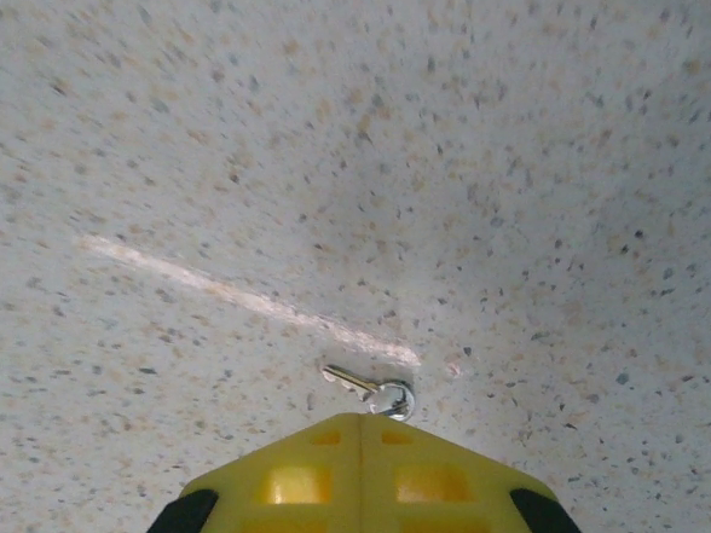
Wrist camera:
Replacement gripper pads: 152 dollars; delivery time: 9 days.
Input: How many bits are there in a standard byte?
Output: Eight bits.
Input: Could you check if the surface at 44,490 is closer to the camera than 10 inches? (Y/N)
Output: Y.
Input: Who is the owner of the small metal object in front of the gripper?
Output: The photo does not show this.
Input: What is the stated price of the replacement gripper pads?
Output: 152 dollars.
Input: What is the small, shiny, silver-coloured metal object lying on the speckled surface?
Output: A key.
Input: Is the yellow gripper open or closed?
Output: It appears closed.
